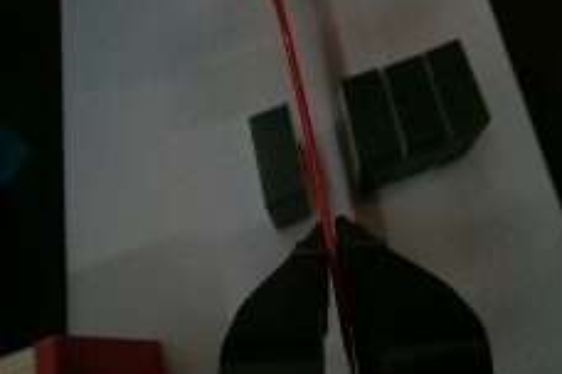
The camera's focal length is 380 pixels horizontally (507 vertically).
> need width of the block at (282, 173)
approximately 1.8 centimetres
